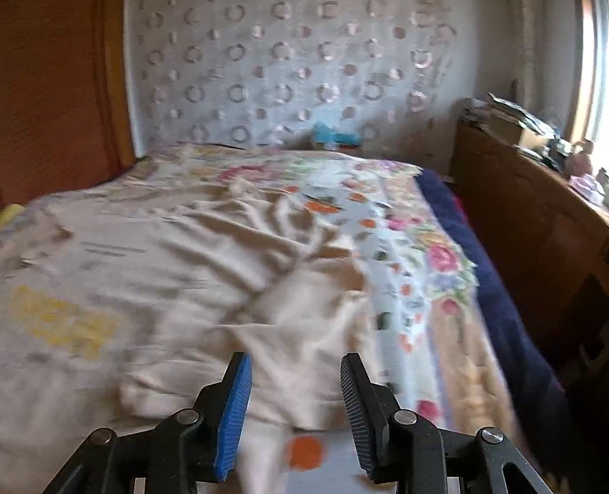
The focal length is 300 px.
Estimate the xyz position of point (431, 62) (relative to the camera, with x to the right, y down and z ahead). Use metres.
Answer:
(0.845, -1.264, 1.636)

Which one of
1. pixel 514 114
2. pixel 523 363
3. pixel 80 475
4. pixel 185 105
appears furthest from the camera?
pixel 185 105

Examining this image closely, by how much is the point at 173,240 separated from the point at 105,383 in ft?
0.554

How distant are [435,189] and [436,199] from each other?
0.118 meters

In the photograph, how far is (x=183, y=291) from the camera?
0.232m

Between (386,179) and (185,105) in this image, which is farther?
(185,105)

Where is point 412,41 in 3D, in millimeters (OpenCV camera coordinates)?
(705, -1388, 1578)

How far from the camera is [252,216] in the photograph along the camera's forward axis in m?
0.331

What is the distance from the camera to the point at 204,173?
3.578ft

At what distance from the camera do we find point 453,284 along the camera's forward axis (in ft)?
2.028

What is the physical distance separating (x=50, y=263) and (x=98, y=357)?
7.10 inches

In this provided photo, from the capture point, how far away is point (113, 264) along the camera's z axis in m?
0.260

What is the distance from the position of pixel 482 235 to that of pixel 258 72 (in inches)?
67.57

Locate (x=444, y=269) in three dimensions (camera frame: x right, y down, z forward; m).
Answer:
(0.328, 0.044, 0.660)

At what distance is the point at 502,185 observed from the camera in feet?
4.390

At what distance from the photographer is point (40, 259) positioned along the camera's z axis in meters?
0.266

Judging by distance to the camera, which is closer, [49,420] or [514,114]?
[49,420]

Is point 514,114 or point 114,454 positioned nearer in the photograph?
point 114,454

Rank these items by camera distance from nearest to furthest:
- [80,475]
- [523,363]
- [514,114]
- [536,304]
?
[80,475]
[523,363]
[536,304]
[514,114]

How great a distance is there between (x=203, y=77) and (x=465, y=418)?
2.256 metres

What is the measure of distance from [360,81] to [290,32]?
57.4cm

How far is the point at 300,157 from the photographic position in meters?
1.287

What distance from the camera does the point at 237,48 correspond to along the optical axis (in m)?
1.695
